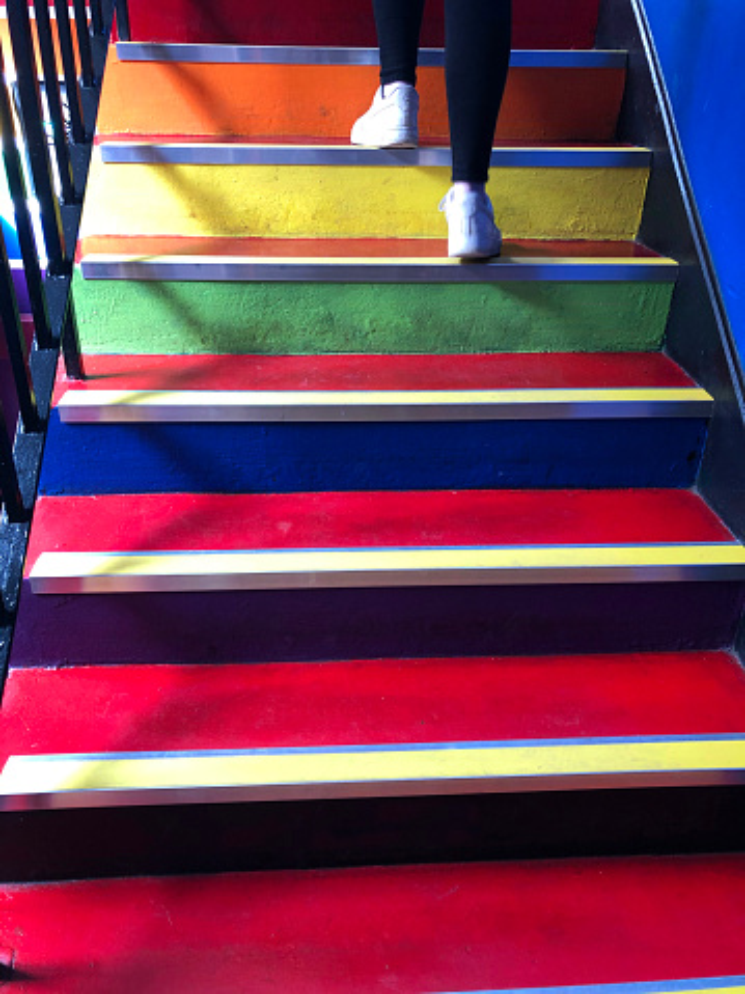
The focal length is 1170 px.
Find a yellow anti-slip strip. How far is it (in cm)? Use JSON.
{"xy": [364, 399], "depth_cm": 210.0}
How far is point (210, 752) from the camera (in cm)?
181.6
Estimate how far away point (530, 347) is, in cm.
233.7
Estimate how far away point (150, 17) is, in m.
2.634
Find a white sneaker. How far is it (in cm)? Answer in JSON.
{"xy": [472, 225], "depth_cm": 221.0}
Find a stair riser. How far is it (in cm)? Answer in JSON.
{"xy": [366, 457], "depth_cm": 214.9}
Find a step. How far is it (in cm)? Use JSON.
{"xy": [372, 422], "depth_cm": 210.6}
